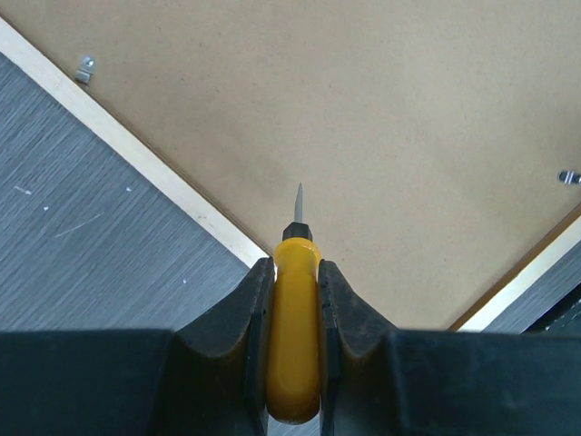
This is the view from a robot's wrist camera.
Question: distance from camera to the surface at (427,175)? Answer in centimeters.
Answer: 26.9

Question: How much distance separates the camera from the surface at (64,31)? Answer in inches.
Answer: 9.1

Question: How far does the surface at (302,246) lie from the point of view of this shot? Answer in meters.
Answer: 0.143

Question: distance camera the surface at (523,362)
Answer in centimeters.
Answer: 3.2

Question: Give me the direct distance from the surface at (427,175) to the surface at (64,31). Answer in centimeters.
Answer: 24.3

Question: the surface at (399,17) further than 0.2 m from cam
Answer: Yes.

